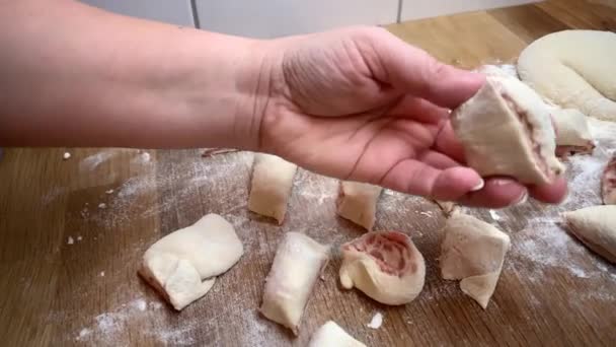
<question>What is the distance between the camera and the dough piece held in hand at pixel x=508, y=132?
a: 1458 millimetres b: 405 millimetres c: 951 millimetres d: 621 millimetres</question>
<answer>b</answer>
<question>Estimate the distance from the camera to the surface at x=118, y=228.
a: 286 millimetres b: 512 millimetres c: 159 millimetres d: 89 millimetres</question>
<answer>b</answer>
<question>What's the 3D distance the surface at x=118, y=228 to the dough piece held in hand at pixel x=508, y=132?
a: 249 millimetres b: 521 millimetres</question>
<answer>a</answer>
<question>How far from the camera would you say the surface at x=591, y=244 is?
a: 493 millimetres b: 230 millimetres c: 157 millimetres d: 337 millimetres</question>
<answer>a</answer>
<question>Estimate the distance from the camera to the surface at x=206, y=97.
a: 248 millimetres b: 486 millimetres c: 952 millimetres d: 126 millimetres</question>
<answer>b</answer>
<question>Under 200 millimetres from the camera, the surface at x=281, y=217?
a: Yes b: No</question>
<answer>b</answer>
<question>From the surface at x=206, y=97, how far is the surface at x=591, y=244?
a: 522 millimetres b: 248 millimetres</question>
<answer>b</answer>
